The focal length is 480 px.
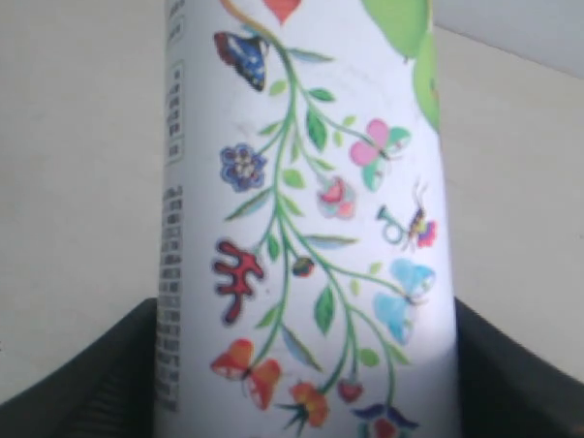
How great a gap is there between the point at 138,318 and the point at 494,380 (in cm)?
7.1

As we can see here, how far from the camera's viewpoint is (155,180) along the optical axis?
14.83 inches

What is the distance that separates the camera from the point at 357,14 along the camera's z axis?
94mm

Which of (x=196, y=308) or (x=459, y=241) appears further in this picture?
(x=459, y=241)

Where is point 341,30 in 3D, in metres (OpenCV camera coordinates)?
(0.010, -0.037, 0.093)

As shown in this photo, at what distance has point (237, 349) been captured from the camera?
85 millimetres

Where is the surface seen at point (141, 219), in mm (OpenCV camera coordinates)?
(-115, 0, 367)

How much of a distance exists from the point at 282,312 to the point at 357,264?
0.017 meters

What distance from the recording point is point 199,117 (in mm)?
91

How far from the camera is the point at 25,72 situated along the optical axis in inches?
15.67

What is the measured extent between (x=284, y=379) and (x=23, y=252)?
1.099ft

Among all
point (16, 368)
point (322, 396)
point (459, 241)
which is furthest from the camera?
point (459, 241)

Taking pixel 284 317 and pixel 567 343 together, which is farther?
pixel 567 343

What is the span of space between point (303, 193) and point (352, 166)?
0.036 ft

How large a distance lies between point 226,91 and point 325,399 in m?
0.059

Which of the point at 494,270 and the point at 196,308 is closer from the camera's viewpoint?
the point at 196,308

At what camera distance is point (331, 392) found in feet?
0.281

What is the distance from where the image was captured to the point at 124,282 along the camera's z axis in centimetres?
35.3

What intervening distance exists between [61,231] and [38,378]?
10.3 cm

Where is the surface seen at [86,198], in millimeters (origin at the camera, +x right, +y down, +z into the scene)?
(-158, -16, 370)

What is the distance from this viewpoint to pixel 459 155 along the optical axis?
39.6cm

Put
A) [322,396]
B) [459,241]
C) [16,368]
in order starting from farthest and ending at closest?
[459,241], [16,368], [322,396]

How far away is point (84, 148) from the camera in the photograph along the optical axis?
381 millimetres
